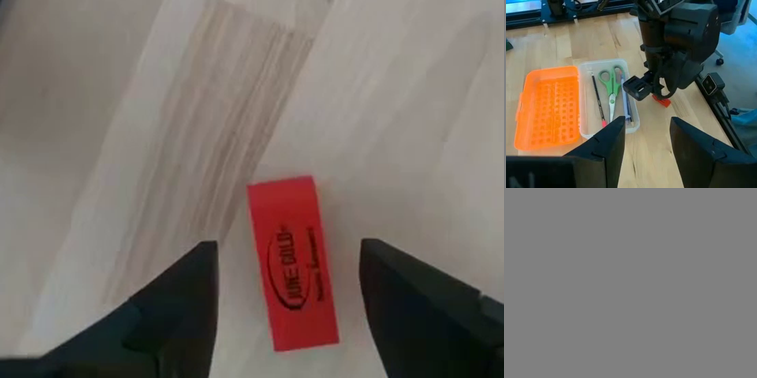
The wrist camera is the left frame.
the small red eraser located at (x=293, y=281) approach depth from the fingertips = 18 millimetres.
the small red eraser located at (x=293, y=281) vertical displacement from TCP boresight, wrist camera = Down 14 millimetres.
